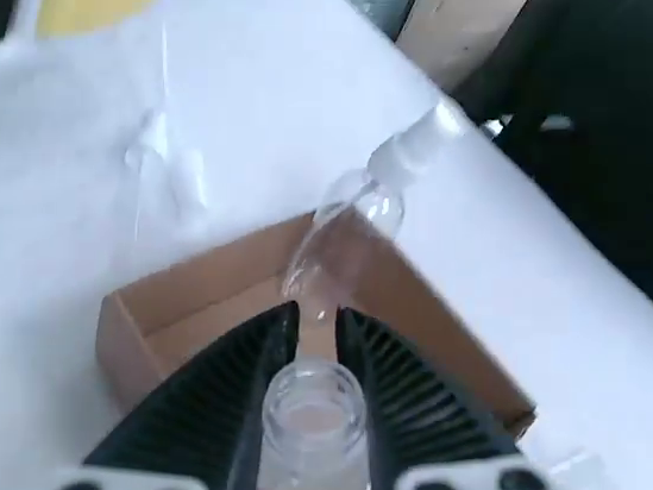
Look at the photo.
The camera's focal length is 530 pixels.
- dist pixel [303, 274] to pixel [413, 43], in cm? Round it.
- roughly 95 centimeters
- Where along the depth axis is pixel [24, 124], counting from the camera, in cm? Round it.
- roughly 32 centimeters
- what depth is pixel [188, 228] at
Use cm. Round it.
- roughly 32 centimeters
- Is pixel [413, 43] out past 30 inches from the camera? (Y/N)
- Y
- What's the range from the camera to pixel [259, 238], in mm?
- roughly 277 millimeters
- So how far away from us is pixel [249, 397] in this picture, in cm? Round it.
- roughly 10 centimeters
